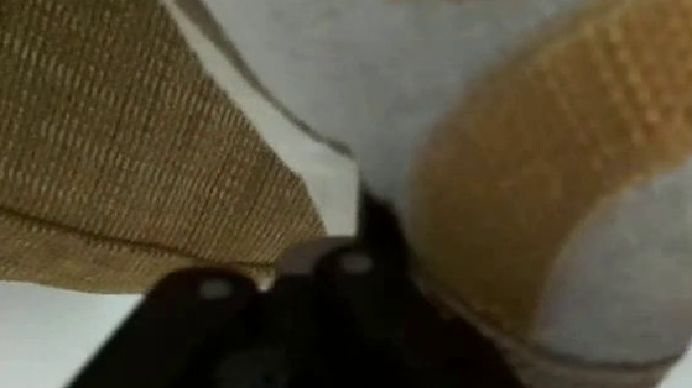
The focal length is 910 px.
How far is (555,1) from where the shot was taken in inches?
3.32

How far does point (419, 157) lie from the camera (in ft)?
0.349

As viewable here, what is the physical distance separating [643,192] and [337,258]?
44 millimetres

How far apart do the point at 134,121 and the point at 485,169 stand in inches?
10.48

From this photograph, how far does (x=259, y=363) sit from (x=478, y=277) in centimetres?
3.0

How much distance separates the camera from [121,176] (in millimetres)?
362

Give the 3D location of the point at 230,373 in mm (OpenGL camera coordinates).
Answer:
(-14, -22, -113)

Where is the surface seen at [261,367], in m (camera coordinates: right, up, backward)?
(-0.011, -0.022, -0.117)

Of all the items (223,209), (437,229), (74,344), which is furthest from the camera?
(74,344)

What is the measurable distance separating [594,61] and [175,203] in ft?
1.016

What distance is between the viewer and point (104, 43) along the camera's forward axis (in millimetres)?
329

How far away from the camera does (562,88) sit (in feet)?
0.298

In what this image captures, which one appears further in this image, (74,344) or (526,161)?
(74,344)

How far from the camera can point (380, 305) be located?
0.111m

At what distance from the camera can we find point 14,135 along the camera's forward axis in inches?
13.21

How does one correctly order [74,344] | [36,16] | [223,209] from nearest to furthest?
[36,16] → [223,209] → [74,344]

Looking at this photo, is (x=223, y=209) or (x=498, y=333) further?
(x=223, y=209)

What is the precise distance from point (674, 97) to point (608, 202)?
0.015 meters

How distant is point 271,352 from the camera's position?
117 millimetres

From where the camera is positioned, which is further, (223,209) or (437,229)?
(223,209)

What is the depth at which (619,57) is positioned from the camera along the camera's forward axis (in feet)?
0.285

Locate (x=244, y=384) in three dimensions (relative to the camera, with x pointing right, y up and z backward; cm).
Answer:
(-1.3, -2.4, -11.7)
